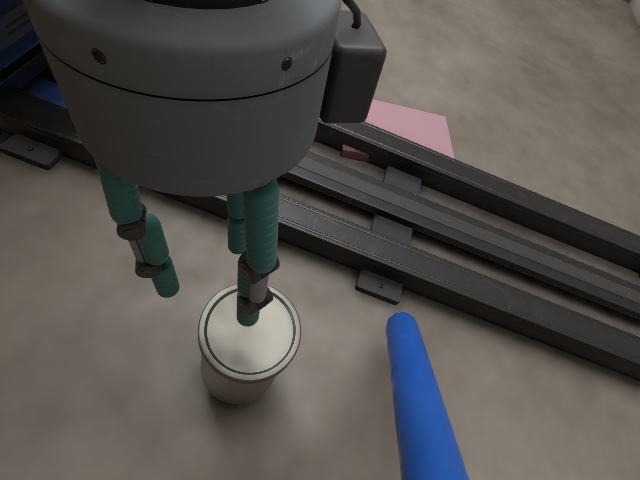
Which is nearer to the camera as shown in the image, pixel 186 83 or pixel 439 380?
pixel 186 83

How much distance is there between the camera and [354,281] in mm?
510

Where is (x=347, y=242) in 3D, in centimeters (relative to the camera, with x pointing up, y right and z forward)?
(-0.3, 3.4, 49.0)

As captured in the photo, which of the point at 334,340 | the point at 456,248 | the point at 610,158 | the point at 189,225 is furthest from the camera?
the point at 610,158

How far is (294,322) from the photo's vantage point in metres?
0.33

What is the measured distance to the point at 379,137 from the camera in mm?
609

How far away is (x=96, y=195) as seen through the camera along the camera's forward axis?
0.48m

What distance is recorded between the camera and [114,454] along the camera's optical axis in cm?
35.2

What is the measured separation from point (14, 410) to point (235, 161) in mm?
373

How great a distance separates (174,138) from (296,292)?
372 mm

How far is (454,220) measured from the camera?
1.882ft

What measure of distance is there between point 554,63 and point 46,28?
3.858ft

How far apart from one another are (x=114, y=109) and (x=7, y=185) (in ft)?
1.50

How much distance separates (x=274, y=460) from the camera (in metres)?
0.38

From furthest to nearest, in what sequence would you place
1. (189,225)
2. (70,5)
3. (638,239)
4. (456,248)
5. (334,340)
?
(638,239) → (456,248) → (189,225) → (334,340) → (70,5)

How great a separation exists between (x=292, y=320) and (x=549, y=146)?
2.344 ft

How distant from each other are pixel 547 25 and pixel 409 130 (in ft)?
2.54

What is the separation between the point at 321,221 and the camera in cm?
49.6

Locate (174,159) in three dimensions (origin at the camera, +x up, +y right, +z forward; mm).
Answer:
(26, -48, 128)

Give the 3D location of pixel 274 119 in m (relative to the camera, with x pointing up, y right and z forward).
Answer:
(0.040, -0.015, 0.129)

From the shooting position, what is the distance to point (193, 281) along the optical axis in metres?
0.46

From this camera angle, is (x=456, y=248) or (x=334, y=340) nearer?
(x=334, y=340)

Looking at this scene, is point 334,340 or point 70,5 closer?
point 70,5
